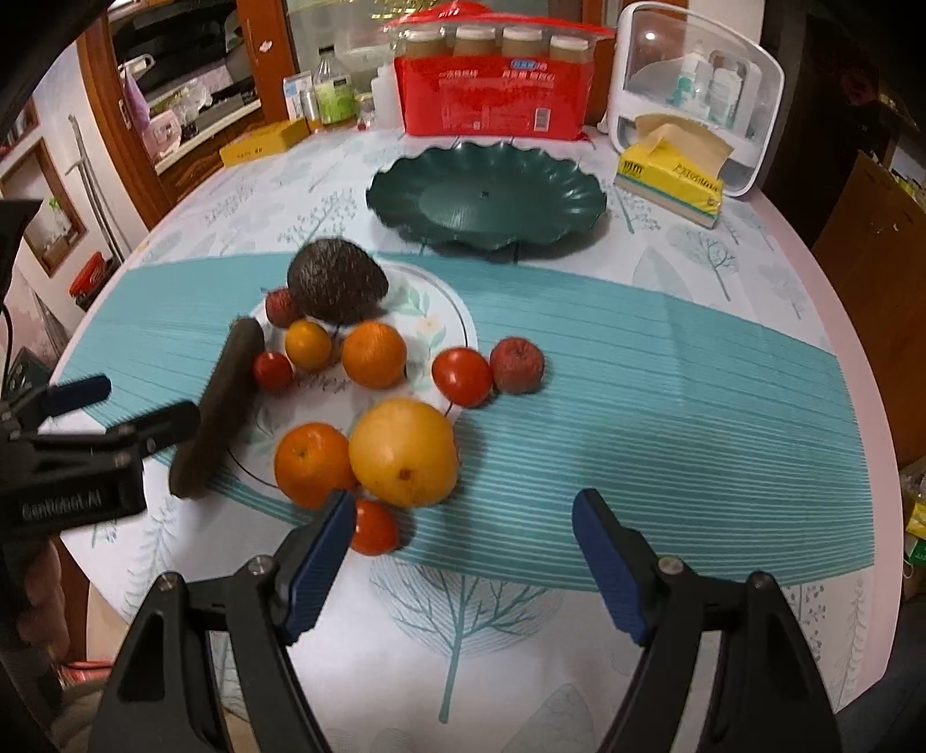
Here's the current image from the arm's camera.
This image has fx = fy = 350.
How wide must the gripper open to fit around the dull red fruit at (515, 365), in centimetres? I'd estimate 3.1 centimetres.
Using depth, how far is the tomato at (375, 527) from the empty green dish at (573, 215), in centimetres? ~30.7 centimetres
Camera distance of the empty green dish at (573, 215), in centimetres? Depth: 29.1 centimetres.
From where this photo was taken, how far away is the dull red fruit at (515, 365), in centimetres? The camera is 19.3 centimetres from the dull red fruit at (515, 365).
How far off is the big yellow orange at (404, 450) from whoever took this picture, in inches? Close to 5.8 inches.
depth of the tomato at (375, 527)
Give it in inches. The depth is 6.1 inches.
